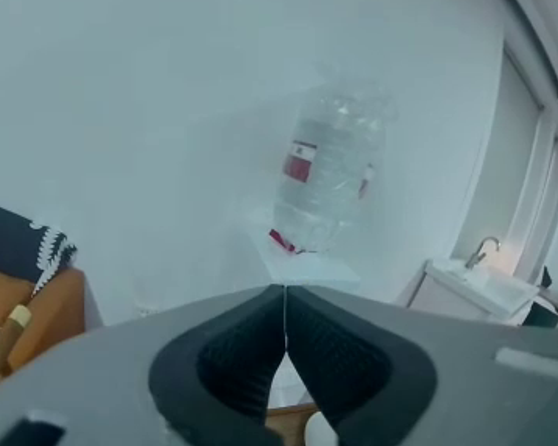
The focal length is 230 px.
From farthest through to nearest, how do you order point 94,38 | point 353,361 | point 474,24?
point 474,24, point 94,38, point 353,361

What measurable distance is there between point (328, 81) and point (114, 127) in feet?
2.360

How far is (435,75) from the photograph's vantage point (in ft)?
2.700

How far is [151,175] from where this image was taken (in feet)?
2.220

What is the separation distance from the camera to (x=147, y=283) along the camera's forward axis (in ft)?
2.649

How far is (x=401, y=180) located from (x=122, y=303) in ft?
4.092

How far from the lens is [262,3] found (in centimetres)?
54.9

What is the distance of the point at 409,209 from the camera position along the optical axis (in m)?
1.039

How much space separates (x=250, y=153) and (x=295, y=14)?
0.504m

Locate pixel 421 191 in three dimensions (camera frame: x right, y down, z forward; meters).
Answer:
(0.689, -0.132, 1.027)

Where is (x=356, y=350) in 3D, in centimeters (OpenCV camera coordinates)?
(2.6, 4.4, 7.7)

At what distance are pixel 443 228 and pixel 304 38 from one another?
4.002 feet

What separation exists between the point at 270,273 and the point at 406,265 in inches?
36.24

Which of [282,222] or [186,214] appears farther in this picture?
[186,214]

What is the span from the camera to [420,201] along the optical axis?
104.8 cm

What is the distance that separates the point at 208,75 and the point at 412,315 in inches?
29.77

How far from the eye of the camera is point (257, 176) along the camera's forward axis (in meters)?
0.770

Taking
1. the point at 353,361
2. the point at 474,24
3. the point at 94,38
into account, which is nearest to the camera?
the point at 353,361

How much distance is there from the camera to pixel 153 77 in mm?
564

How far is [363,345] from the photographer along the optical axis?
7.4 cm

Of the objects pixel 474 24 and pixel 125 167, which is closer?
pixel 125 167

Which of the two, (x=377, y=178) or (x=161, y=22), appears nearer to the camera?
(x=161, y=22)

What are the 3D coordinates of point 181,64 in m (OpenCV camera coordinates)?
(-0.300, -0.460, 0.571)
